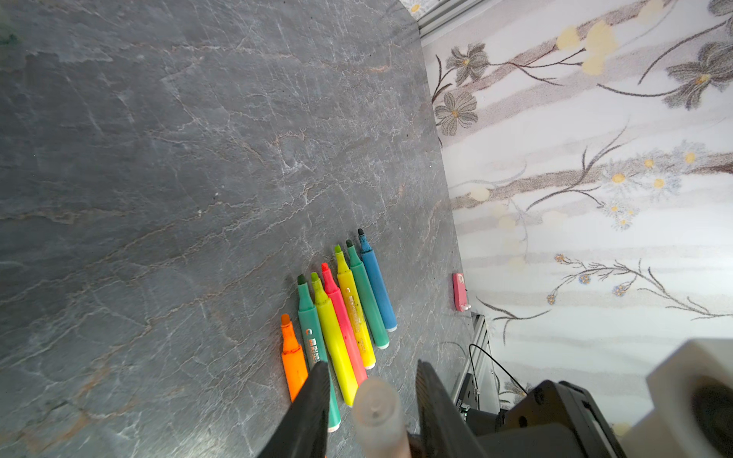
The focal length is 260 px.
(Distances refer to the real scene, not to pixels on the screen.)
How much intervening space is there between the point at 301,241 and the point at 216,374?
0.104m

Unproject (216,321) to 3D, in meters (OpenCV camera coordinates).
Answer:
(-0.098, 0.055, 0.159)

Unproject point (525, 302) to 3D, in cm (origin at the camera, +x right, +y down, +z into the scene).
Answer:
(38.5, 18.1, 65.6)

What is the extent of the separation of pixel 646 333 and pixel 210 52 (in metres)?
0.849

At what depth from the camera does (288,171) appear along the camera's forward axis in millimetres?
220

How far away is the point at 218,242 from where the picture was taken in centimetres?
16.5

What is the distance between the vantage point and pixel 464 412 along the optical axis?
45.5cm

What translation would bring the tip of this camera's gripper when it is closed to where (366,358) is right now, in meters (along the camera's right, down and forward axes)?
(-0.007, 0.070, 0.158)

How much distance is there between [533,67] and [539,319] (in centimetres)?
55.5

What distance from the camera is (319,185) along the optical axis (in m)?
0.250

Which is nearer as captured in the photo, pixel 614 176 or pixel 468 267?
pixel 614 176

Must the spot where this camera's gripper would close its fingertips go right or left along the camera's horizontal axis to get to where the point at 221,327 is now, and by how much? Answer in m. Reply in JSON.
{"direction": "left", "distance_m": 0.095}

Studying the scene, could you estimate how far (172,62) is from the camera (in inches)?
6.17

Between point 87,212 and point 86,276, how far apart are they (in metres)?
0.028

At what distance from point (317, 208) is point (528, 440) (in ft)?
0.678

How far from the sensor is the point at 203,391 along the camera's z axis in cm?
14.8

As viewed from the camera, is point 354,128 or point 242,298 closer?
point 242,298

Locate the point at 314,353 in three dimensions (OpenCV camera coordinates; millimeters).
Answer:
(-48, 95, 203)

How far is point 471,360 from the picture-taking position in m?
0.562

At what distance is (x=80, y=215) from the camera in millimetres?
117

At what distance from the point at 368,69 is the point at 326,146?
16.5cm

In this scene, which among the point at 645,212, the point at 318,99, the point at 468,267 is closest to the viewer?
the point at 318,99

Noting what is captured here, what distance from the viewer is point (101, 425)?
115 millimetres

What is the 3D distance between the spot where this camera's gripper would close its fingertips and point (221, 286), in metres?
0.120

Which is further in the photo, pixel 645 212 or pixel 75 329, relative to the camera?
pixel 645 212

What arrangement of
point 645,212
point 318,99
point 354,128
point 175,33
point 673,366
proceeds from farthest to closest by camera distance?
point 645,212 → point 354,128 → point 318,99 → point 175,33 → point 673,366

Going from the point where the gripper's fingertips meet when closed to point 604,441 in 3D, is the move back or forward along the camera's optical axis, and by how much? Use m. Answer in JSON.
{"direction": "forward", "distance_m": 0.020}
